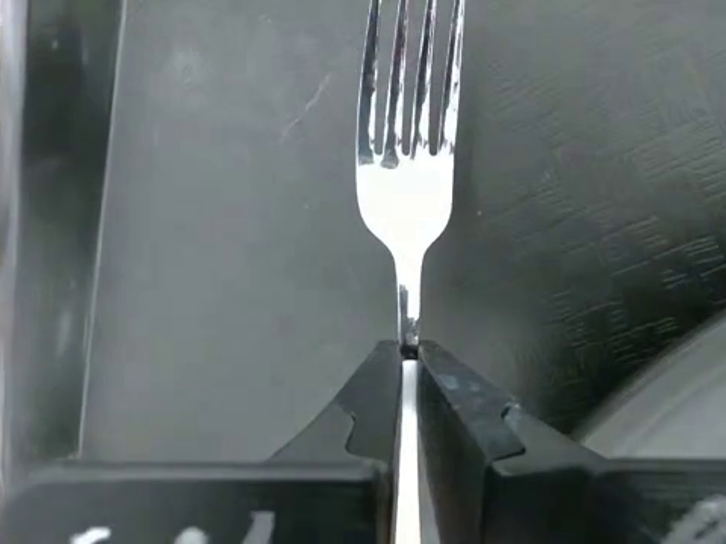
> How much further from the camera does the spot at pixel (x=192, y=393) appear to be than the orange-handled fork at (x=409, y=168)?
0.06 m
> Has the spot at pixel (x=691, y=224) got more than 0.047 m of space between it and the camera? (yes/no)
yes
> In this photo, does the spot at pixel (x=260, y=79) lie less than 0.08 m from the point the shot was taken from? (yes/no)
no
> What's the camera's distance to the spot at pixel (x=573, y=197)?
0.12 m
